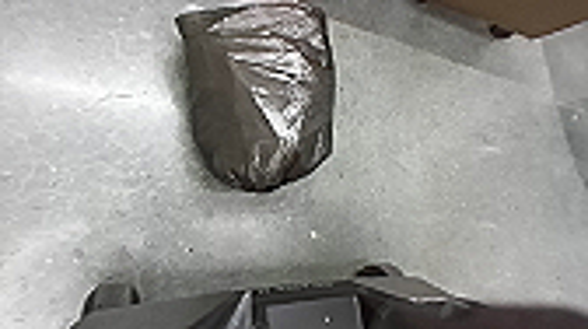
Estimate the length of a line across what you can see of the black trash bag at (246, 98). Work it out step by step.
True size: about 26.9 cm
Edge pixels: (193, 107), (335, 85)
Size in the image = sqrt((335 - 193)^2 + (107 - 85)^2) = 144 px
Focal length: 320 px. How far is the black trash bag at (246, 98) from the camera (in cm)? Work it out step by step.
Distance = focal length * true size / size in the image = 320 * 26.9 / 144 = 59.8 cm
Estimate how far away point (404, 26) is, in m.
1.061
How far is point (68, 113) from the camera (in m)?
0.596
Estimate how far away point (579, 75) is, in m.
1.621
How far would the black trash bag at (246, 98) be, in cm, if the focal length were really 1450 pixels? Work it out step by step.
Distance = focal length * true size / size in the image = 1450 * 26.9 / 144 = 270.9 cm
